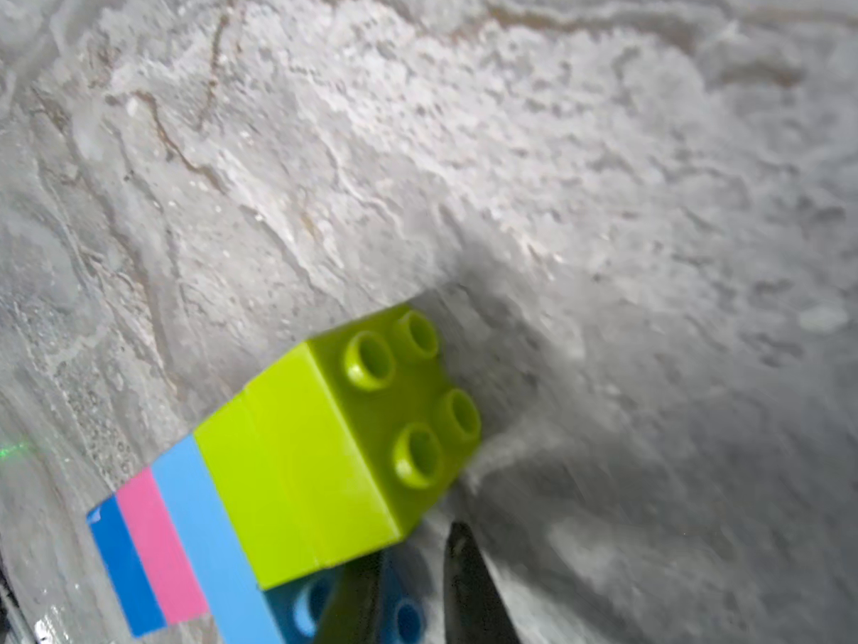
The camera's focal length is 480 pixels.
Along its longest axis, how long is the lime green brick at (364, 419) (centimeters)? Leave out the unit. 4.8
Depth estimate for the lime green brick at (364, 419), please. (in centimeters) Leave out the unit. 7.1
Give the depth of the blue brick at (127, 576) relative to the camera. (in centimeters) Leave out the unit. 11.8
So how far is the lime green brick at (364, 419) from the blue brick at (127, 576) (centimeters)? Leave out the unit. 9.3
